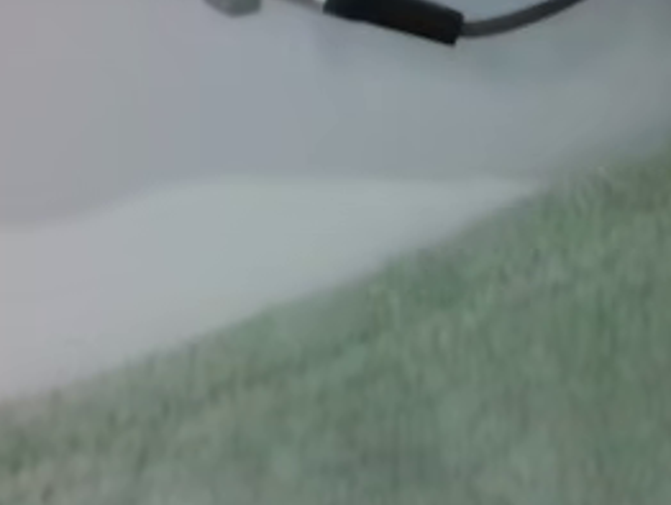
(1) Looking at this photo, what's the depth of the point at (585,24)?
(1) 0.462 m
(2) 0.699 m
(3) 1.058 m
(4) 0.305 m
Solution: (4) 0.305 m
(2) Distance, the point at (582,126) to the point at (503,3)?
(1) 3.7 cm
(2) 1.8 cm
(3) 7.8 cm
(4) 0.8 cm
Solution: (1) 3.7 cm
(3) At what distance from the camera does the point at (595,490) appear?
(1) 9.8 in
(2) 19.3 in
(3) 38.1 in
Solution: (1) 9.8 in
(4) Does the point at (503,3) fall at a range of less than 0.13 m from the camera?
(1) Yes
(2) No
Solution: (2) No
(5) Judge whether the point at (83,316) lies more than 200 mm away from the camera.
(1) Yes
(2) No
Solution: (1) Yes
